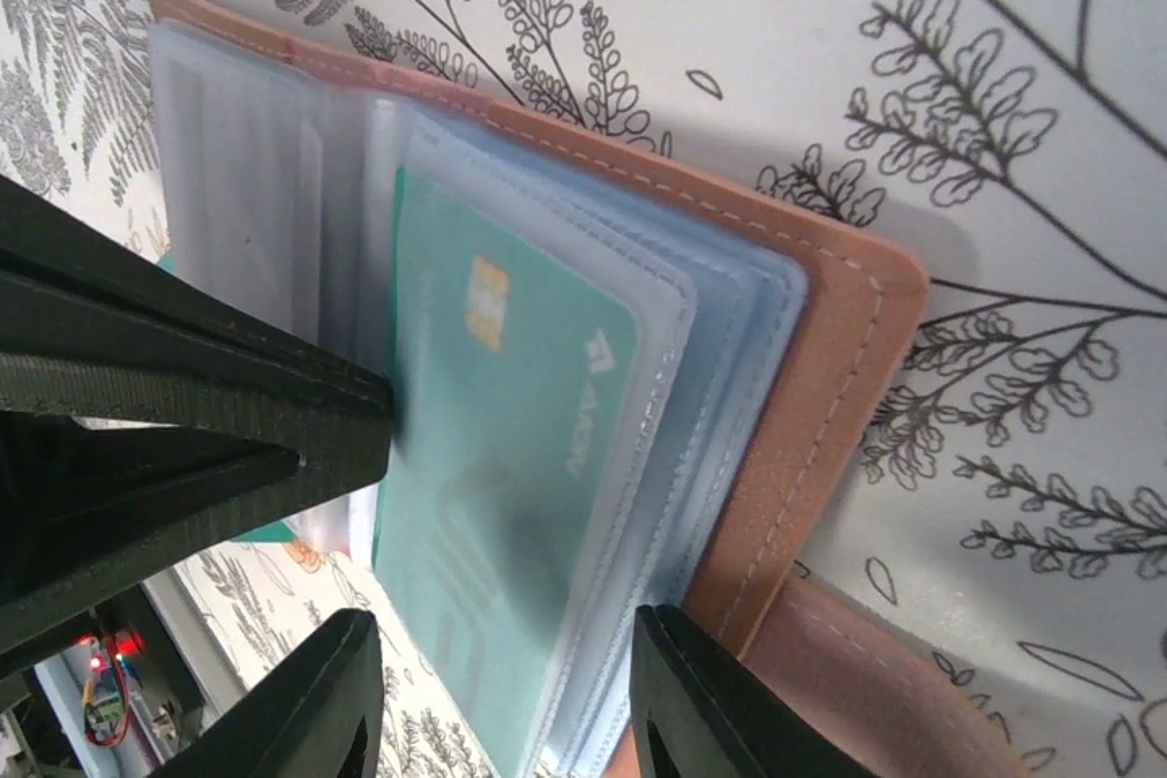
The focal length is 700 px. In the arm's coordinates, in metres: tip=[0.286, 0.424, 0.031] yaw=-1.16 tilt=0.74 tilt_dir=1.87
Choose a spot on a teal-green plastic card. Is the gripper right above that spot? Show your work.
Teal-green plastic card: pixel (516, 339)
Spot straight below the gripper: (543, 622)
Gap right in the image ≈ -0.005 m
Gap up in the image ≈ 0.040 m
Image right, in the arm's axes = (cos(yaw), sin(yaw)) = (cos(-1.16), sin(-1.16)) = (0.399, -0.917)
Image up, in the arm's axes = (-sin(yaw), cos(yaw)) = (0.917, 0.399)
Move = gap right × image right + gap up × image up = -0.005 × (0.399, -0.917) + 0.040 × (0.917, 0.399) = (0.035, 0.021) m
Goal = tip + move = (0.286, 0.424) + (0.035, 0.021) = (0.321, 0.445) m
Length of the move = √(0.035² + 0.021²) = 0.041 m
Lined up (within 0.02 m)? 0.041 ≥ 0.02, so no
